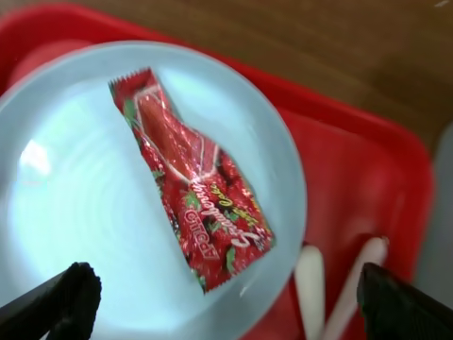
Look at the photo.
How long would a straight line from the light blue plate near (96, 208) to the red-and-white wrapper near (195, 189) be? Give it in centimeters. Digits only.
6.1
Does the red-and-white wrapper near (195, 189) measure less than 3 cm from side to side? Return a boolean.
False
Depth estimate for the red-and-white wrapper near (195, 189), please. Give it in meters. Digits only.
0.184
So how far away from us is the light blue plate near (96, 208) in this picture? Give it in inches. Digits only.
7.2
